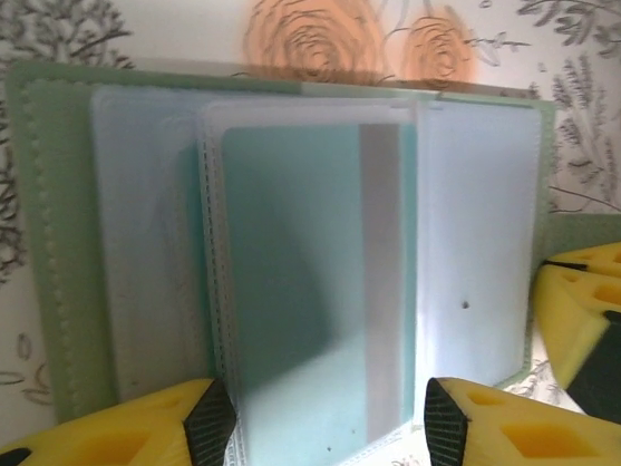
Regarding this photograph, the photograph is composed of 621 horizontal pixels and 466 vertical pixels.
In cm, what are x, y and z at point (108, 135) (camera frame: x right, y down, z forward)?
(-3.7, -1.8, 8.0)

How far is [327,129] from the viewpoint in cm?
10.1

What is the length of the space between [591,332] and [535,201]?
50mm

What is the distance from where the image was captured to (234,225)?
0.300 ft

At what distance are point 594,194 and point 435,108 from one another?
0.361ft

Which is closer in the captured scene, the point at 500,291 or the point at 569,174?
the point at 500,291

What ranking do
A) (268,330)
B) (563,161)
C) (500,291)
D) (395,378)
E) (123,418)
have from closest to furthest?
(123,418) < (268,330) < (395,378) < (500,291) < (563,161)

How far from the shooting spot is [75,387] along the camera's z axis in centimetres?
8.5

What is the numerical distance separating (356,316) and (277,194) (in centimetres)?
4.0

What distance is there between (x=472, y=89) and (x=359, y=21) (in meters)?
0.047

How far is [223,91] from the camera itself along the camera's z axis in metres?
0.094

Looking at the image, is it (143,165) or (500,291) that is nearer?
(143,165)

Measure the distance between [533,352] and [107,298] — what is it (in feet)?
0.538

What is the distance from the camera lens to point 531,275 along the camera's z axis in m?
0.161

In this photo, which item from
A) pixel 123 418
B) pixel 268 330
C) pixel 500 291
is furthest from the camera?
pixel 500 291

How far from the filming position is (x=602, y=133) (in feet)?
0.594

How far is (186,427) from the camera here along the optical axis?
0.070 m

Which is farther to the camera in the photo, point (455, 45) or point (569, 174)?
point (569, 174)

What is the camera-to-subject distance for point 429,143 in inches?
4.72

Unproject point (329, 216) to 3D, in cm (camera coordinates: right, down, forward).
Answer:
(0.5, -0.4, 10.3)

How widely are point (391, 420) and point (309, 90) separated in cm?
9.6

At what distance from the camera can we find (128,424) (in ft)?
0.231

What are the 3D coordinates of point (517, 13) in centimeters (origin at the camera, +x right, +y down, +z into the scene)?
(6.9, -7.3, 14.4)
